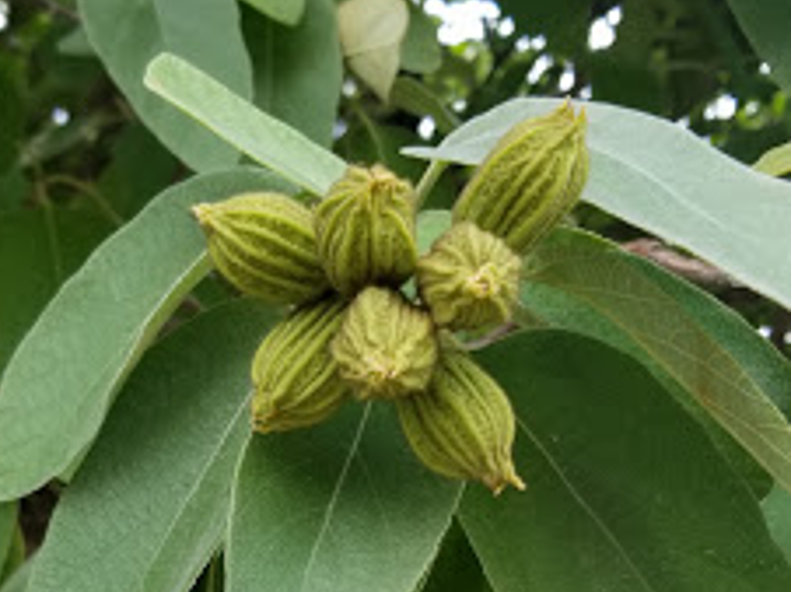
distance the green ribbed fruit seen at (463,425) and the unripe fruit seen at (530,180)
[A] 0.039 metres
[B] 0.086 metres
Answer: A
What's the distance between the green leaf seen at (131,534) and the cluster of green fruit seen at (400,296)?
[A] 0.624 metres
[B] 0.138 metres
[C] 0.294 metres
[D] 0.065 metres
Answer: D
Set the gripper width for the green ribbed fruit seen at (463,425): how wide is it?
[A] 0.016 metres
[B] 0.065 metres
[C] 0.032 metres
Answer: A
